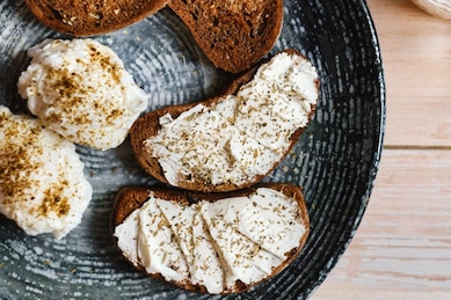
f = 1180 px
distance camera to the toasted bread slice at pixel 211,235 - 59.2 cm
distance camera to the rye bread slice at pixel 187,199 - 60.3 cm
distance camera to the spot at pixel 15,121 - 58.2 cm
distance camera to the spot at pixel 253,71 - 59.6 cm
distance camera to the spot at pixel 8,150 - 57.6 cm
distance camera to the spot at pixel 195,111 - 59.6 cm
